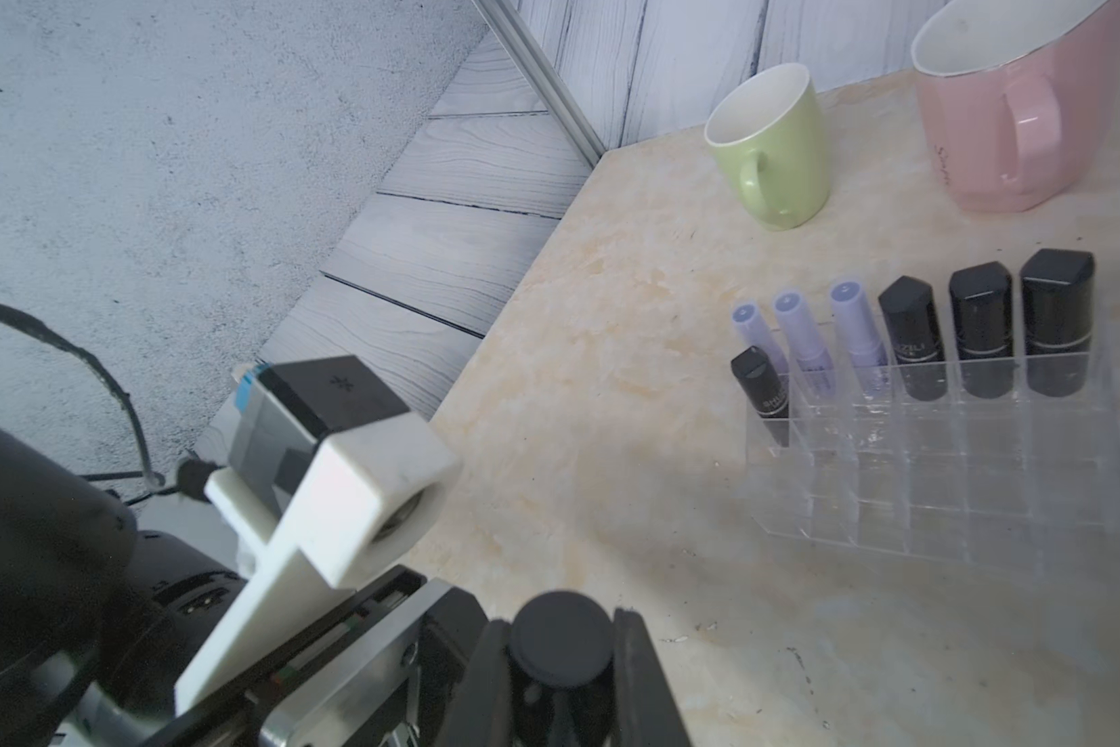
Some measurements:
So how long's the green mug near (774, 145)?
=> about 121 millimeters
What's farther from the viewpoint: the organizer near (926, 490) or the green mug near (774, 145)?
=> the green mug
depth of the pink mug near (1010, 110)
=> about 227 millimeters
